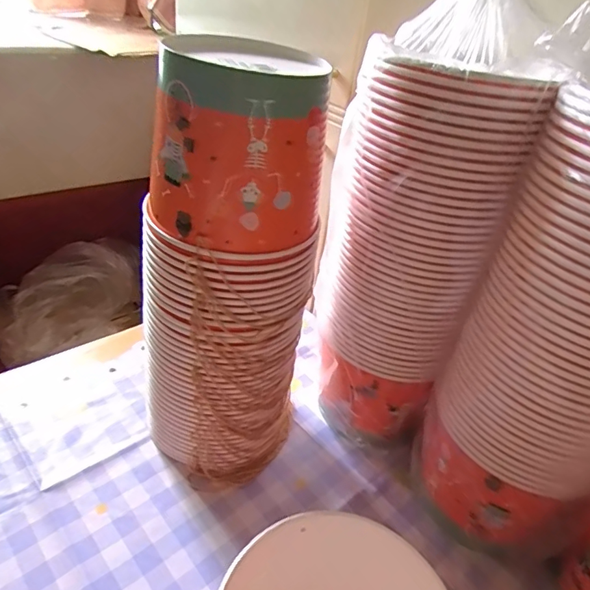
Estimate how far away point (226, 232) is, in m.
0.386
